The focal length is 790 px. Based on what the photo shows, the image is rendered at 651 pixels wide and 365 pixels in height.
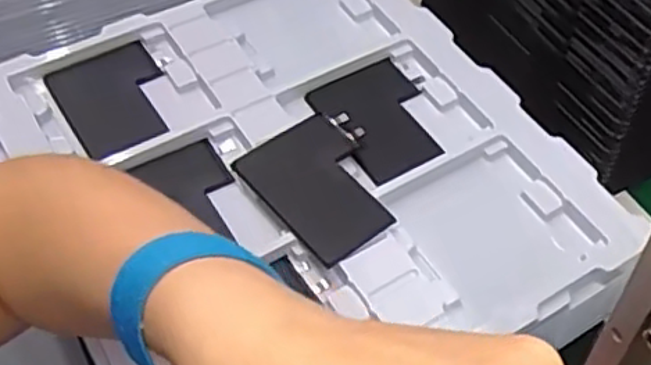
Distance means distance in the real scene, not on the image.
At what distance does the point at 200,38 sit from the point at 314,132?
4.59 inches

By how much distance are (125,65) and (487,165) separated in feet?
0.79

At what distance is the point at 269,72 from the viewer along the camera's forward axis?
510mm

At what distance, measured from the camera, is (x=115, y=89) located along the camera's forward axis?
0.52 metres

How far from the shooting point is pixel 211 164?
0.47 m

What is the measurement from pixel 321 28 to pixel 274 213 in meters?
0.15

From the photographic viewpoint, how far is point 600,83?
1.534 ft

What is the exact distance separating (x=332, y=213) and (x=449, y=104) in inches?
4.40

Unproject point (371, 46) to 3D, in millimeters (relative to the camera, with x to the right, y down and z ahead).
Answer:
(31, -87, 509)

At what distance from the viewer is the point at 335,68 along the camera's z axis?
505mm

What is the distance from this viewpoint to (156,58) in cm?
53.9

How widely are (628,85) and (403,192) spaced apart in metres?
0.14

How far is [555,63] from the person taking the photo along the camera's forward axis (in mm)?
491

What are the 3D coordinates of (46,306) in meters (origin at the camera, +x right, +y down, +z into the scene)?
(-0.114, 0.052, 0.342)

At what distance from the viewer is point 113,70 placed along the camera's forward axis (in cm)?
52.0

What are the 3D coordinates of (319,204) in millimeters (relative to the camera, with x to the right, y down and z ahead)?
(-2, 13, 440)

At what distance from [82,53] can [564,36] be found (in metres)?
0.30

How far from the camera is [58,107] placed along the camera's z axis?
52.3 cm
